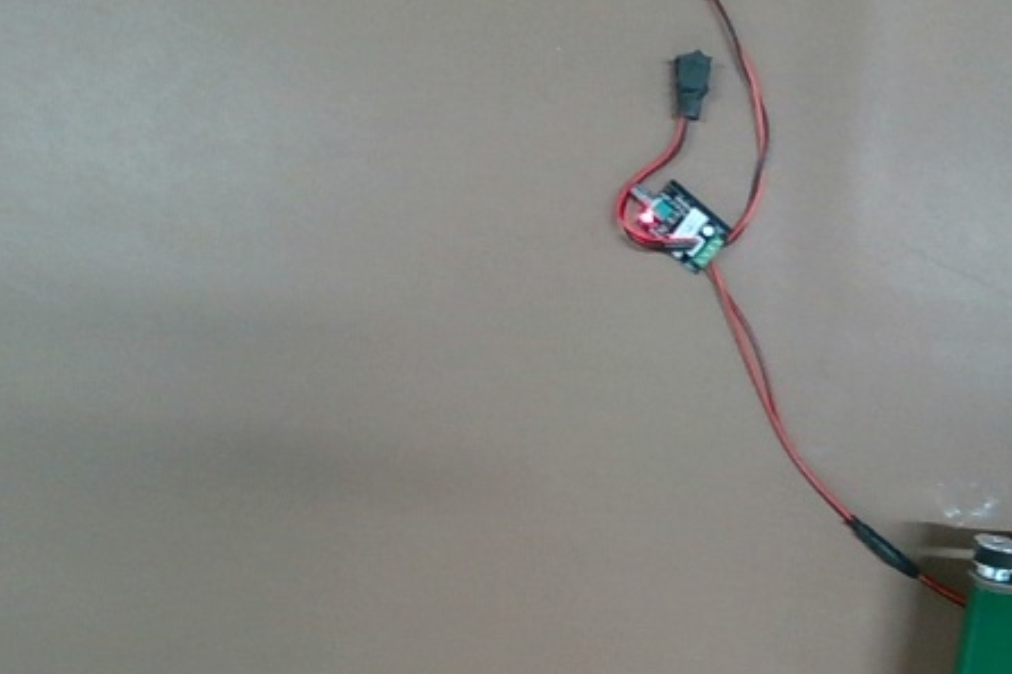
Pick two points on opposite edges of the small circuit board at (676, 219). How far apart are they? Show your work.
Actual span ≈ 5.4 cm
Endpoints: (651, 196), (716, 255)
Span in the image = √((716 - 651)² + (255 - 196)²) = 88 px
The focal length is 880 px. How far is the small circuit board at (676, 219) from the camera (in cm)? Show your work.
Depth = focal length · actual span / span in the image = 880 · 5.4 / 88 = 54.0 cm
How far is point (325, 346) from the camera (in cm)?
55.0
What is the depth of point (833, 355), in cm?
56.0
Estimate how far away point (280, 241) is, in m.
0.54
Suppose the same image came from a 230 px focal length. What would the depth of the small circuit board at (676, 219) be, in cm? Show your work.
Depth = focal length · actual span / span in the image = 230 · 5.4 / 88 = 14.1 cm
